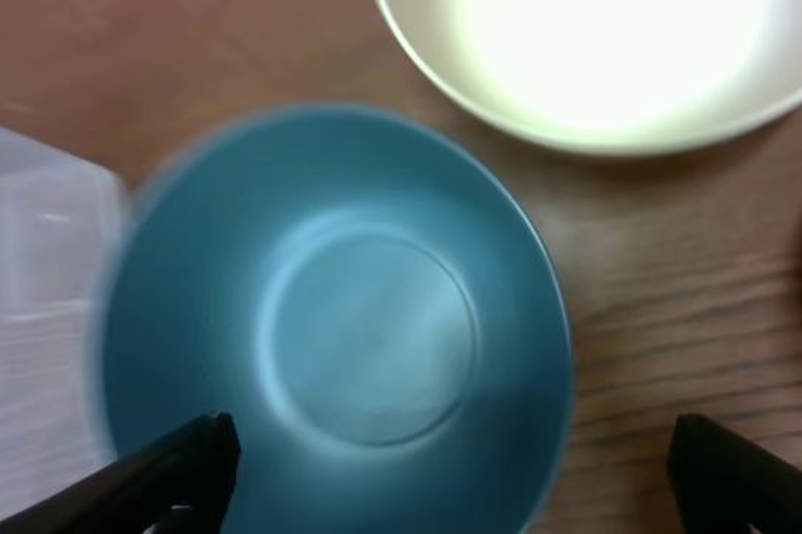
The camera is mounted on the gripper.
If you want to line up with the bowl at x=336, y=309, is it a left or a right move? left
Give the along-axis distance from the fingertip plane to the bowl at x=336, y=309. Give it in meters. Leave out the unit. 0.123
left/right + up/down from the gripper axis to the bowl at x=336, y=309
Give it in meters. 0.051 left, 0.040 down
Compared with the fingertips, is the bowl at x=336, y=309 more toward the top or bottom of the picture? top
